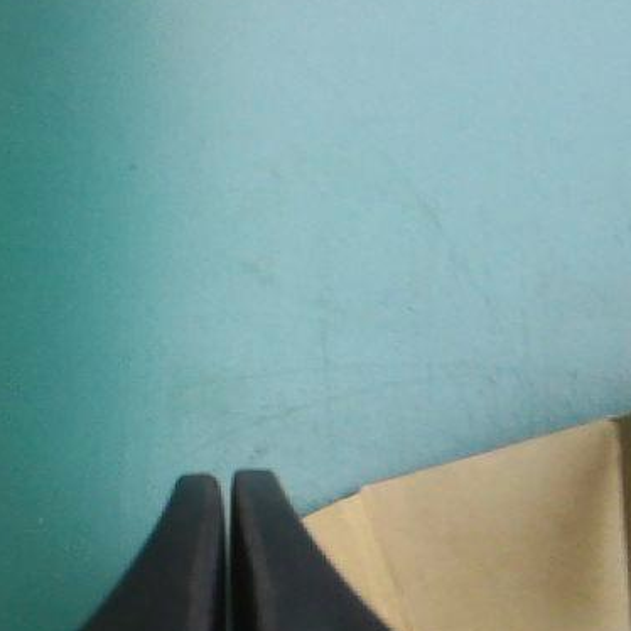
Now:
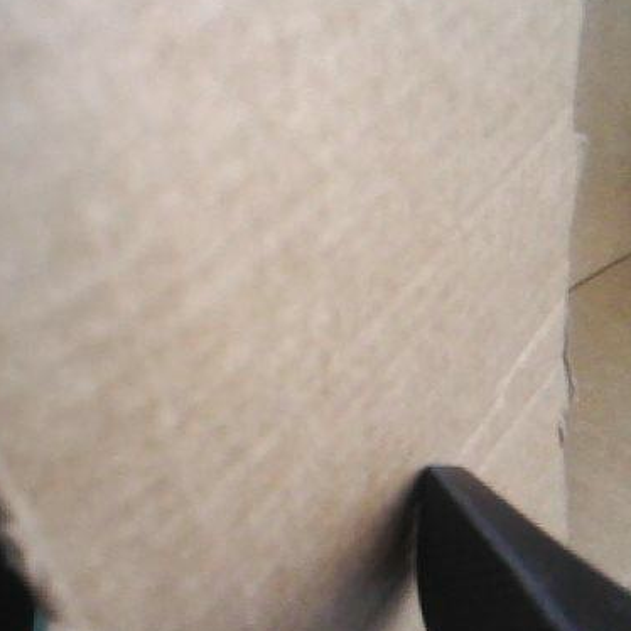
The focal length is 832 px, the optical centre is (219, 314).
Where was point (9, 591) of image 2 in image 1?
on the gripper
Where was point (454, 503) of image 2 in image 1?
on the gripper
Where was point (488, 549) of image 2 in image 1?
on the gripper
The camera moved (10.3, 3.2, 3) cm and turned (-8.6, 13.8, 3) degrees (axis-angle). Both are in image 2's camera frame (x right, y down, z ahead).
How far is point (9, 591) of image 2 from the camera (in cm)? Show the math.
In image 1: it moves with the camera, so can't triangulate
Depth by eye ≈ 10.5 cm
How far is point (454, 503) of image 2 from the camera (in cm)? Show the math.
In image 1: it moves with the camera, so can't triangulate
Depth by eye ≈ 10.4 cm
